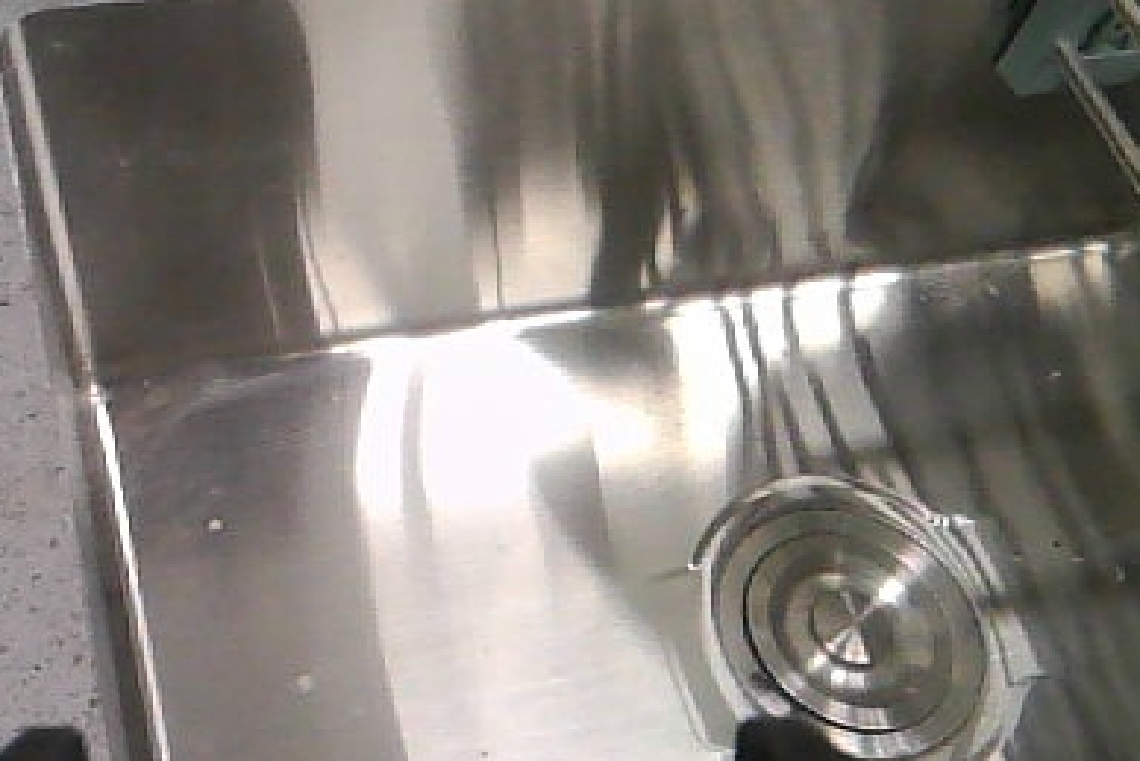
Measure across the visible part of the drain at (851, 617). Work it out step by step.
Real span ≈ 13.8 cm
Opposite edges: (700, 548), (1021, 695)
Span in the image = √((1021 − 700)² + (695 − 548)²) = 353 px
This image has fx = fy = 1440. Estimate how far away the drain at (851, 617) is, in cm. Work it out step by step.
Depth = focal length × real span / span in the image = 1440 × 13.8 / 353 = 56.3 cm
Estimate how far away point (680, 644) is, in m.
0.571
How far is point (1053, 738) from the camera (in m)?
0.572
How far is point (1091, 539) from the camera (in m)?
0.619
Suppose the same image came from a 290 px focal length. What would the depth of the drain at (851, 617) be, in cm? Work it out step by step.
Depth = focal length × real span / span in the image = 290 × 13.8 / 353 = 11.3 cm
